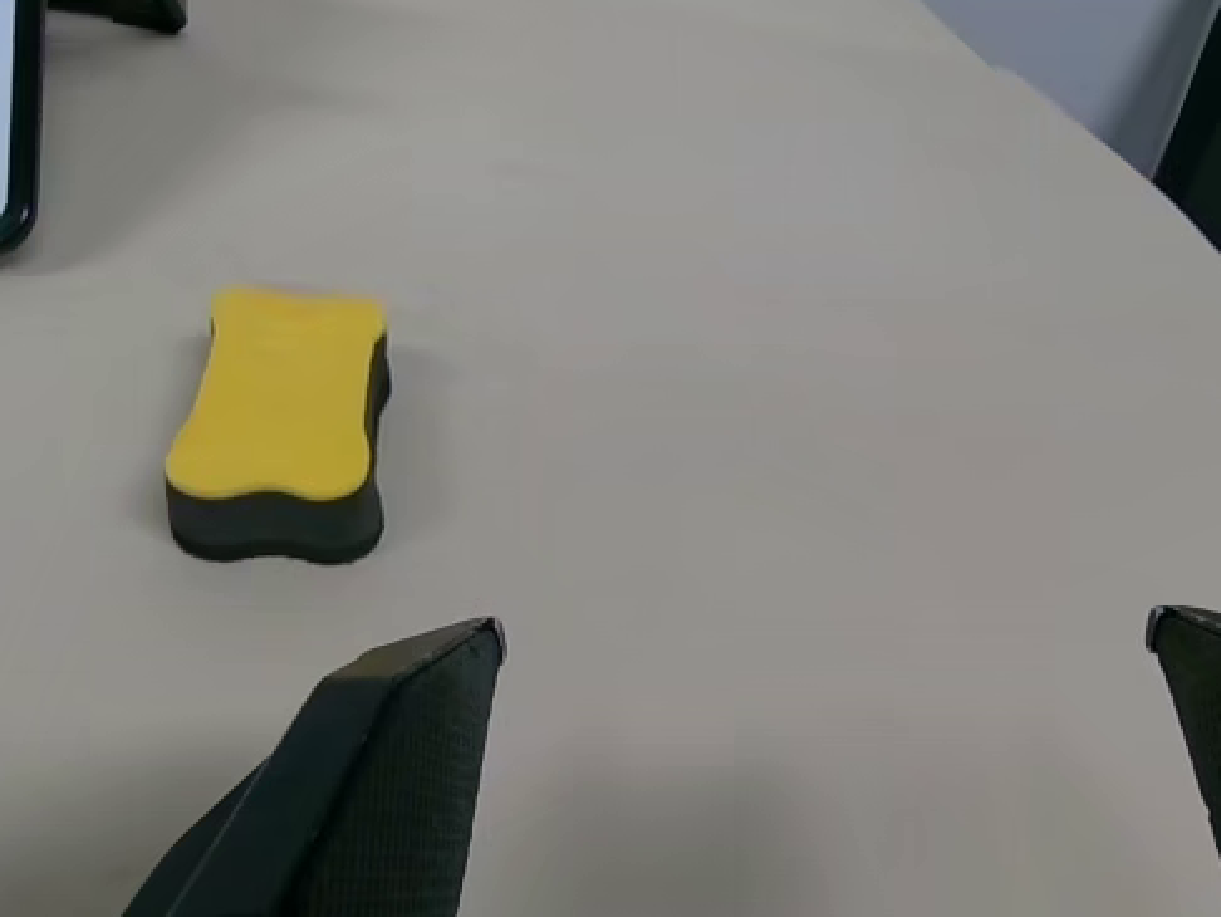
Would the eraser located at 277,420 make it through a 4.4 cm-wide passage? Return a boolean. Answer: True
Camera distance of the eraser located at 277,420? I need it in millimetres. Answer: 185 mm.
